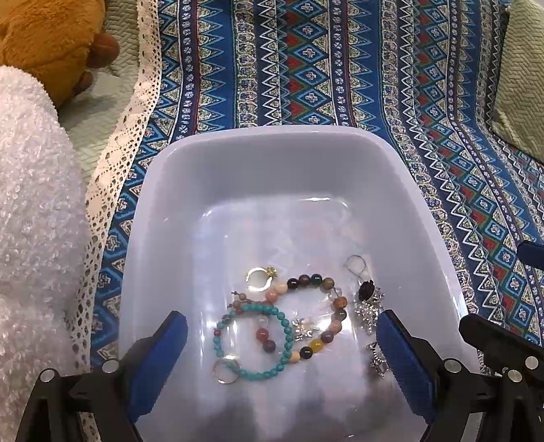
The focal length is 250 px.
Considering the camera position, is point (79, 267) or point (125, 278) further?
point (125, 278)

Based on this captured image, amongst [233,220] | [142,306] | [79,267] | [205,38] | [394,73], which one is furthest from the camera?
[394,73]

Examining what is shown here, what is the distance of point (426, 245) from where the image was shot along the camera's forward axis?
0.157 m

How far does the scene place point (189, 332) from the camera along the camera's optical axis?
17.7cm

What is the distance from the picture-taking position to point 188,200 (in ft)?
0.733

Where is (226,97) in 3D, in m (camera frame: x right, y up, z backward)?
(-0.063, 0.173, -0.321)

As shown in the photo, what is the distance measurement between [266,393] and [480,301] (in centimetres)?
22.3

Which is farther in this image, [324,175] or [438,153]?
[438,153]

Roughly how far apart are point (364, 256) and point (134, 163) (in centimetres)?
24.5

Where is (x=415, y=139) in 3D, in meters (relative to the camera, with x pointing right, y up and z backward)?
(0.204, 0.122, -0.310)

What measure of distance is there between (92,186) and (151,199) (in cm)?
9.0

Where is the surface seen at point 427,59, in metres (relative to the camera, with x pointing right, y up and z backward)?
(0.248, 0.273, -0.294)

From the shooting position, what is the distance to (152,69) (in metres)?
0.300

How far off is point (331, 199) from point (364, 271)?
0.084m

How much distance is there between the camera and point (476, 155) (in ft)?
0.958

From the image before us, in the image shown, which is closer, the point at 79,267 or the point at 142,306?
the point at 79,267

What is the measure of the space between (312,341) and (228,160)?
0.557 ft

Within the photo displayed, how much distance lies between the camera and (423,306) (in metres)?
0.151

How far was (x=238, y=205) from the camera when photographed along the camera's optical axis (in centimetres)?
25.4

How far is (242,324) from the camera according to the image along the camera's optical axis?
187 mm

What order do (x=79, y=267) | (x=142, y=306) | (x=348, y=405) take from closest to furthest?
1. (x=79, y=267)
2. (x=142, y=306)
3. (x=348, y=405)

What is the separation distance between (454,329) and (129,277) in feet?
0.683

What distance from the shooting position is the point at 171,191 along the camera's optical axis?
198mm
